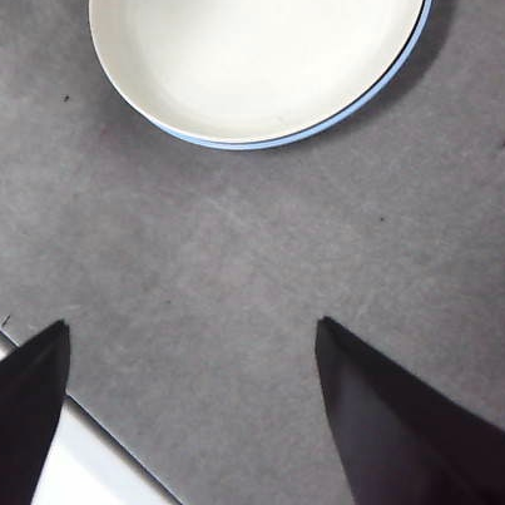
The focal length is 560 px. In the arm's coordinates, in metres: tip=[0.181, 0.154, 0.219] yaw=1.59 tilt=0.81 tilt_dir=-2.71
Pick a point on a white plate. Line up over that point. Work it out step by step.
White plate: pixel (246, 19)
Spot straight below the gripper: (332, 382)
Offset right in the picture ≈ -0.034 m
Offset up in the picture ≈ 0.219 m
Picture right, in the arm's axes = (cos(yaw), sin(yaw)) = (cos(1.59), sin(1.59)) = (-0.019, 1.000)
Picture up, in the arm's axes = (-sin(yaw), cos(yaw)) = (-1.000, -0.019)
Move = offset right × picture right + offset up × picture up = -0.034 × (-0.019, 1.000) + 0.219 × (-1.000, -0.019) = (-0.218, -0.038) m
Target = tip + move = (0.181, 0.154) + (-0.218, -0.038) = (-0.037, 0.116) m
Length of the move = √((-0.218)² + (-0.038)²) = 0.221 m
Lined up to begin with (within 0.02 m)? 0.221 ≥ 0.02, so no
